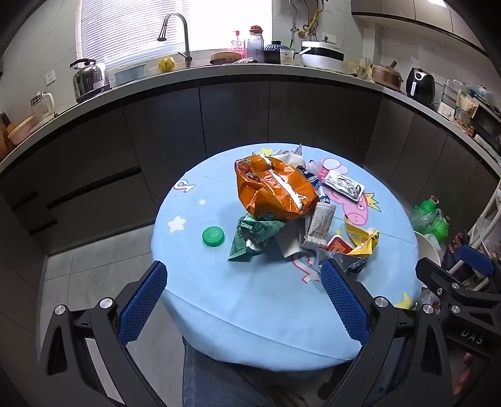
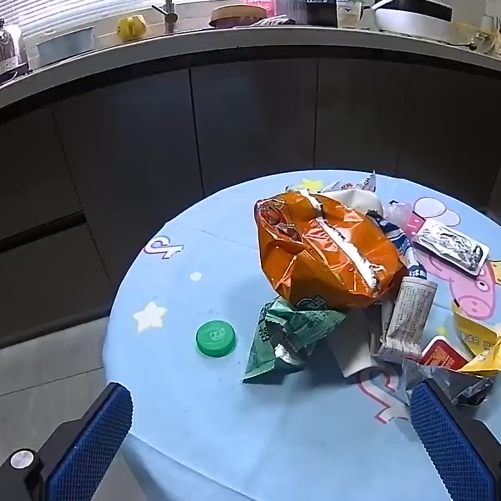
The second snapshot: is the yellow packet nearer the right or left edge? Right
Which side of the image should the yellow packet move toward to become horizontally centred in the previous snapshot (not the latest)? Left
